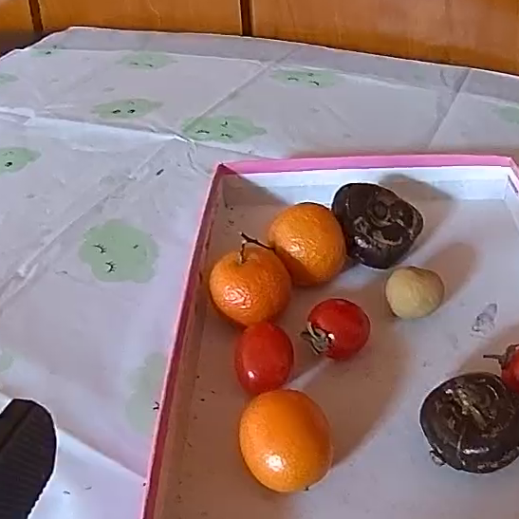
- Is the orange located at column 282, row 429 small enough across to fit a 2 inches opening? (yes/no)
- yes
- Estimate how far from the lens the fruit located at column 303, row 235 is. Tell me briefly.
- 11 inches or so.
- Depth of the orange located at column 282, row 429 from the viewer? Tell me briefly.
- Roughly 8 inches.
